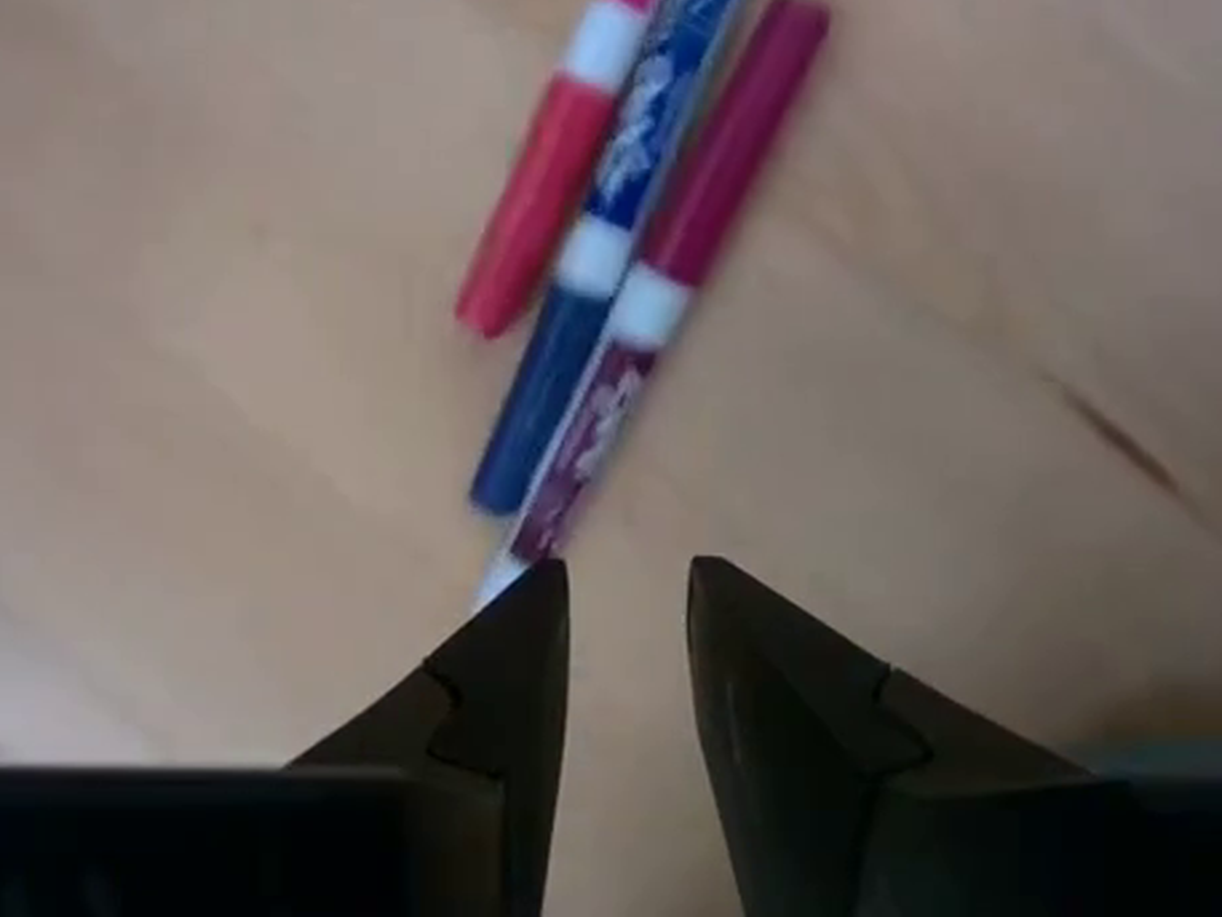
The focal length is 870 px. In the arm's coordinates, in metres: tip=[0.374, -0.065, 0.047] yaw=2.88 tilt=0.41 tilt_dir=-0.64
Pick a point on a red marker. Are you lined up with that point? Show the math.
Red marker: at (581, 100)
Going straight down, the gripper lands at: (723, 493)
Gap right in the image ≈ -0.024 m
Gap up in the image ≈ 0.068 m
Image right, in the arm's axes = (cos(yaw), sin(yaw)) = (cos(2.88), sin(2.88)) = (-0.966, 0.259)
Image up, in the arm's axes = (-sin(yaw), cos(yaw)) = (-0.259, -0.966)
Move = gap right * image right + gap up * image up = -0.024 * (-0.966, 0.259) + 0.068 * (-0.259, -0.966) = (0.006, -0.072) m
New position = tip + move = (0.374, -0.065) + (0.006, -0.072) = (0.380, -0.137) m
Length of the move = sqrt(0.006^2 + (-0.072)^2) = 0.072 m
Lined up (within 0.02 m)? 0.072 >= 0.02, so no
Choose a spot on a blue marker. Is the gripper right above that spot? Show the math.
Blue marker: at (629, 185)
Going straight down, the gripper lands at: (723, 493)
Gap right in the image ≈ -0.016 m
Gap up in the image ≈ 0.054 m
Image right, in the arm's axes = (cos(yaw), sin(yaw)) = (cos(2.88), sin(2.88)) = (-0.966, 0.259)
Image up, in the arm's axes = (-sin(yaw), cos(yaw)) = (-0.259, -0.966)
Move = gap right * image right + gap up * image up = -0.016 * (-0.966, 0.259) + 0.054 * (-0.259, -0.966) = (0.001, -0.056) m
New position = tip + move = (0.374, -0.065) + (0.001, -0.056) = (0.375, -0.121) m
Length of the move = sqrt(0.001^2 + (-0.056)^2) = 0.056 m
Lined up (within 0.02 m)? 0.056 >= 0.02, so no
